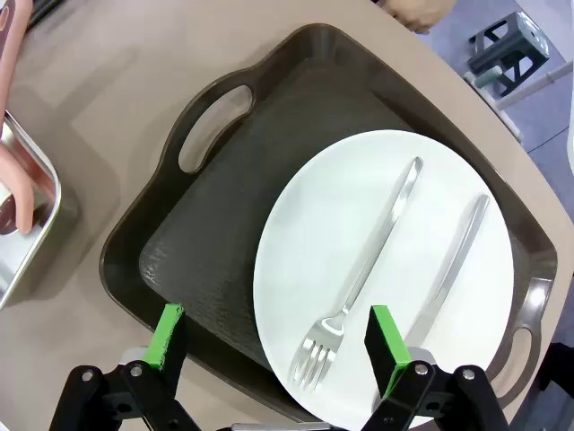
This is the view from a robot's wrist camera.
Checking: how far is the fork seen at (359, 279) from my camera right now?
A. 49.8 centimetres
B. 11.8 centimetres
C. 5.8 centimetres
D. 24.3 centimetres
D
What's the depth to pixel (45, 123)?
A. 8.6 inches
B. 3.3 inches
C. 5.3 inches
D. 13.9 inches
A
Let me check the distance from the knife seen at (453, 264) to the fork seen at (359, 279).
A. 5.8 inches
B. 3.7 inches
B
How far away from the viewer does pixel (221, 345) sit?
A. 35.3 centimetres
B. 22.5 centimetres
B
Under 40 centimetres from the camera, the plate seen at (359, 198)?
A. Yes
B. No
A
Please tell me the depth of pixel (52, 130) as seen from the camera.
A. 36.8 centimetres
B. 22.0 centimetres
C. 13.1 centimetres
B
